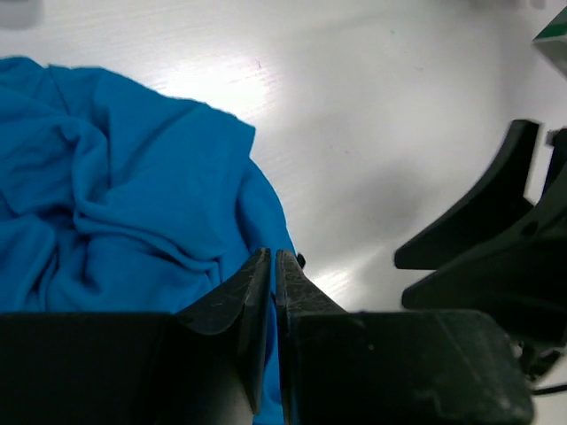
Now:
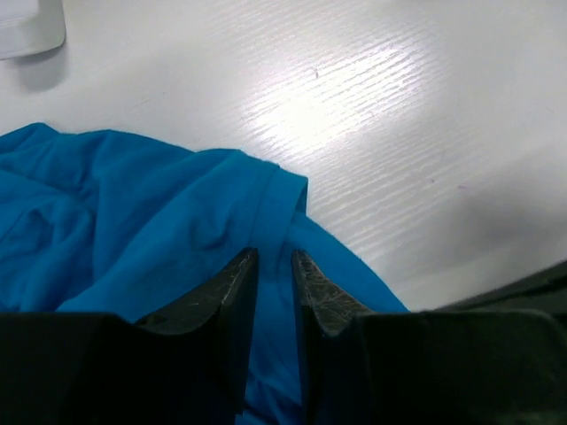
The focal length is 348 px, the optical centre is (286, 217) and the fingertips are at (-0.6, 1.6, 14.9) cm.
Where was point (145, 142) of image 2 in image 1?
[132, 84]
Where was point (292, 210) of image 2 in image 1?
[247, 152]
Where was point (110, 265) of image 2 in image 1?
[127, 173]
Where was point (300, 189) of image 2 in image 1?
[251, 137]
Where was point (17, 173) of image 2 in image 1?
[24, 94]
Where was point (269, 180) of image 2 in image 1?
[231, 127]
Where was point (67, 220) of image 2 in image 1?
[89, 136]
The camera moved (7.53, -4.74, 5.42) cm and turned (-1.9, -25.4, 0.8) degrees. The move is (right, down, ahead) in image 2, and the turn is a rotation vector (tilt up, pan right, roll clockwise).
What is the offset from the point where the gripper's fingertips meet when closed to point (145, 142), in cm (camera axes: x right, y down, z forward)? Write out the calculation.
Match in image 1: (132, 84)
Lens distortion: small
Corrected for the turn = (132, 84) rotated by (1.9, 25.4, -0.8) degrees = (293, 84)
Disparity in x = 293 - 145 = 148 px
Pixels from centre = 293 - 286 = 7 px
Depth = (focal length × move right - pixels from centre × move ahead) / disparity = (348 × 7.53 - 7 × 5.42) / 148 = (2620.44 - 37.94) / 148 = 2582.5 / 148 = 17.4 cm
Right of the camera = (x - centre x) × depth / focal length = (145 - 286) × 17.4 / 348 = -7.0 cm
Down from the camera = (y - centre y) × depth / focal length = (142 - 217) × 17.4 / 348 = -3.8 cm
Offset = (right, down, depth) - fingertips = (-7.0, -3.8, 17.4) - (-0.6, 1.6, 14.9) = (-6.4, -5.4, 2.5) cm
If I closed now, would that point be between the fingertips? no
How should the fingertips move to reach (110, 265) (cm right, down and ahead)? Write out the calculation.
Match in image 1: (127, 173)
Lens distortion: small
Corrected for the turn = (127, 173) rotated by (1.9, 25.4, -0.8) degrees = (290, 167)
Disparity in x = 290 - 110 = 180 px
Pixels from centre = 290 - 286 = 4 px
Depth = (focal length × move right - pixels from centre × move ahead) / disparity = (348 × 7.53 - 4 × 5.42) / 180 = (2620.44 - 21.68) / 180 = 2598.76 / 180 = 14.4 cm
Right of the camera = (x - centre x) × depth / focal length = (110 - 286) × 14.4 / 348 = -7.3 cm
Down from the camera = (y - centre y) × depth / focal length = (265 - 217) × 14.4 / 348 = 2.0 cm
Offset = (right, down, depth) - fingertips = (-7.3, 2.0, 14.4) - (-0.6, 1.6, 14.9) = (-6.7, 0.4, -0.5) cm
If I closed now, would that point be between the fingertips? no
